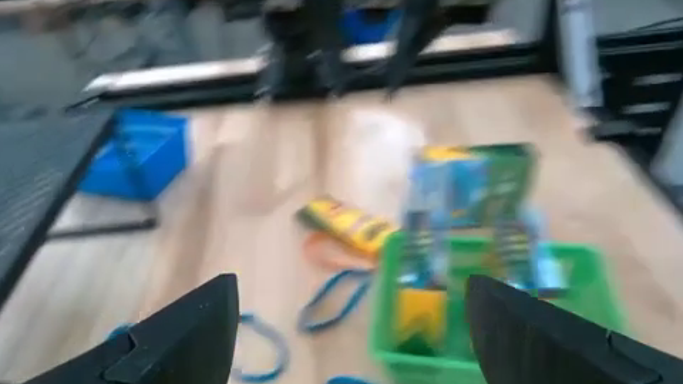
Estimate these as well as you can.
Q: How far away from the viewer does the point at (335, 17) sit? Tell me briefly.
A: Approximately 0.345 metres.
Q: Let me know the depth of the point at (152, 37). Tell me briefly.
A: Close to 3.023 metres.
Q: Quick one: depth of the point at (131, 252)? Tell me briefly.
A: Around 0.458 metres.
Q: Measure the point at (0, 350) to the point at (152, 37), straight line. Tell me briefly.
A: Somewhere around 3.046 metres.
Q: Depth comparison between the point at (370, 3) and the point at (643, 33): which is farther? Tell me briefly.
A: That's the point at (643, 33).
